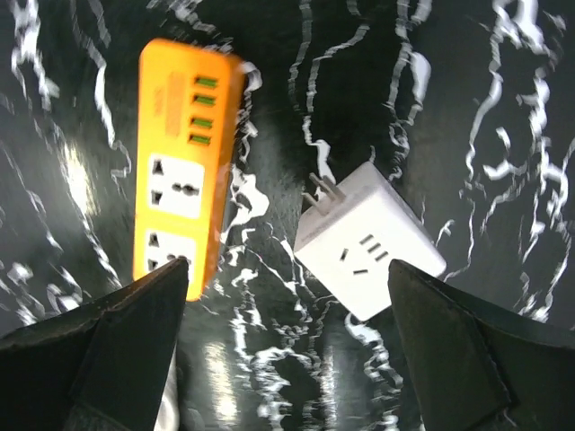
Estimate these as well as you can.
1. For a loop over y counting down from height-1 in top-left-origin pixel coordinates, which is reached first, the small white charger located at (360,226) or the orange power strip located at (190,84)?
the small white charger
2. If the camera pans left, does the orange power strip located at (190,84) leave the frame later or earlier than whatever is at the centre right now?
later
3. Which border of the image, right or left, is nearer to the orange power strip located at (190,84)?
left
